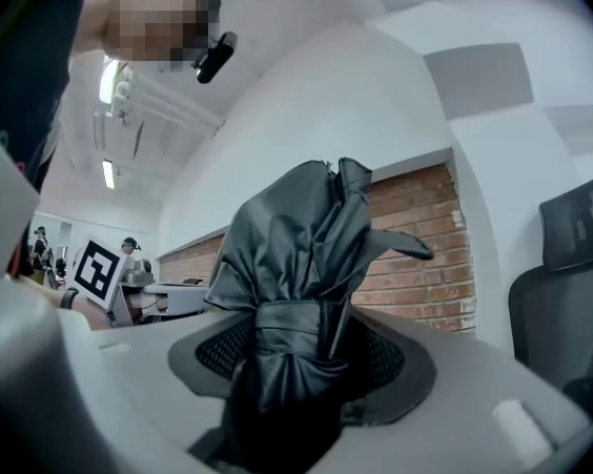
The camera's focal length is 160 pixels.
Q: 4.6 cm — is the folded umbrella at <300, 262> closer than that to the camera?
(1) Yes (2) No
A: 2
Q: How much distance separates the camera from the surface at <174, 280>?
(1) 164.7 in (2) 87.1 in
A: 2
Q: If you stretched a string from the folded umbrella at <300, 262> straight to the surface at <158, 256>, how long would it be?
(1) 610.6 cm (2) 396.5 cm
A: 2
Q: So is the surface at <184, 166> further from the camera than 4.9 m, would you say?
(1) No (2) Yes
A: 1
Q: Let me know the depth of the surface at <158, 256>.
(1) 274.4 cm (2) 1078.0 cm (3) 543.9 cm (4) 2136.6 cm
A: 1
